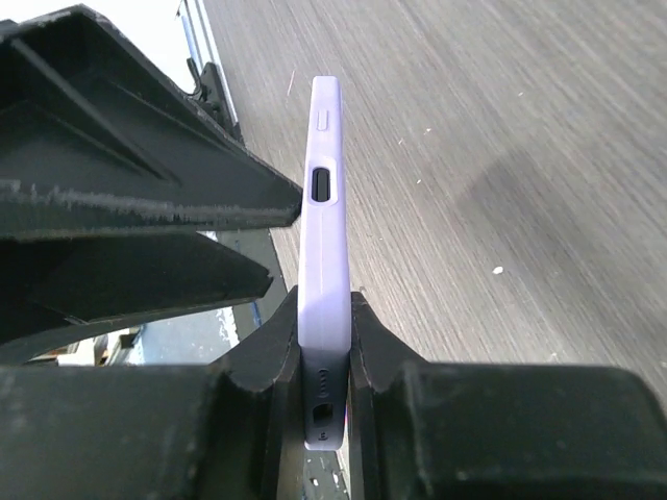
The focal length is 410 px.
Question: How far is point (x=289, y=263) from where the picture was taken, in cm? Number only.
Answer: 38.2

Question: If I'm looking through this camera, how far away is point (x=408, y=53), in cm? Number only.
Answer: 28.2

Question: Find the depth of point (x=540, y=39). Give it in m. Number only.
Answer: 0.211

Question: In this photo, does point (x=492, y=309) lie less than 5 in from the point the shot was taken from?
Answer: no

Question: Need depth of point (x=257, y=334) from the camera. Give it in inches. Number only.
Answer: 3.9

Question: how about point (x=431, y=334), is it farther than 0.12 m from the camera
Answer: yes

